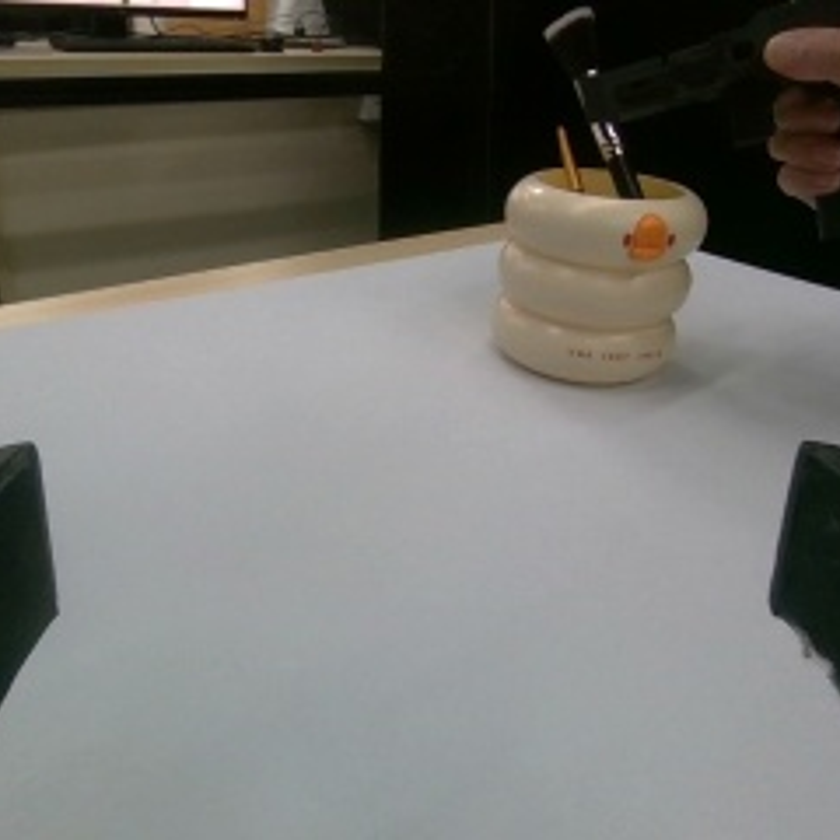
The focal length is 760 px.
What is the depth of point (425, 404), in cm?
38.8
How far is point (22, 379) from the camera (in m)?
0.393
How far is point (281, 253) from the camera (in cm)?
188.5
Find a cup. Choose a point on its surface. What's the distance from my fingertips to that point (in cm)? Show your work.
Where the fingertips would meet: pixel (397, 471), depth ≈ 11.4 cm
Cup: pixel (593, 264), depth ≈ 37.8 cm
Ahead = object depth - fingertip depth = 37.8 - 11.4 = 26.4 cm
Right of the fingertips ≈ 12.0 cm
Down from the fingertips ≈ -8.5 cm
Straight-line distance = sqrt(ahead^2 + right^2 + down^2) = sqrt(26.4^2 + 12.0^2 + (-8.5)^2) = 30.2 cm
